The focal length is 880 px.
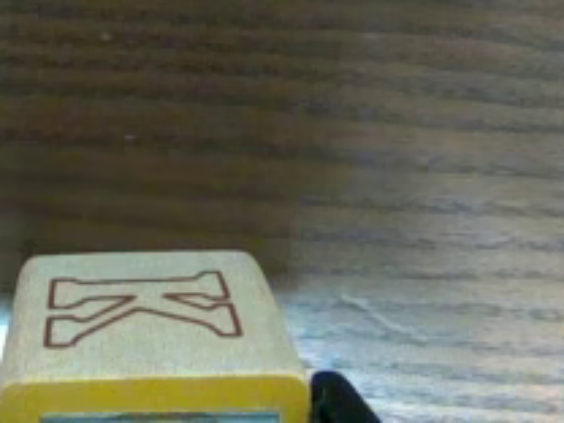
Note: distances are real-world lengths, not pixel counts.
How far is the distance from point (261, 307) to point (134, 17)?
36mm

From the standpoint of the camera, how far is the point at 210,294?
0.10 m

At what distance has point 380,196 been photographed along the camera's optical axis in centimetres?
11.2

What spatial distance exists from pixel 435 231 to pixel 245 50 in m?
0.03

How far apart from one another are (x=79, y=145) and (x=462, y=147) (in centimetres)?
4.6

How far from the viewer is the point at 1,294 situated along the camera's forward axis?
10.7 cm

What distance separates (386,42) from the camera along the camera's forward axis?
10.6 cm

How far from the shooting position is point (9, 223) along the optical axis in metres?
0.10

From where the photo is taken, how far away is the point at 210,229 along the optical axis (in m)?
0.11

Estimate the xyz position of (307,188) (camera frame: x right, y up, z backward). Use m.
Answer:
(0.003, 0.003, -0.110)

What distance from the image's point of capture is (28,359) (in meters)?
0.08

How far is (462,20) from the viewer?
10.7cm

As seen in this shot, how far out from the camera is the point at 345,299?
0.382 feet

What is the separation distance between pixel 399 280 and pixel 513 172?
0.76 inches

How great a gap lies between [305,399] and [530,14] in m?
0.05

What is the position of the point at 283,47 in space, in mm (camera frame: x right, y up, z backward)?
(0, 19, -104)

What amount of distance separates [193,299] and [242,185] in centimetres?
1.8

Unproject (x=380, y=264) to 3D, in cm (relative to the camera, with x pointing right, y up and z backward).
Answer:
(1.2, -0.6, -11.6)
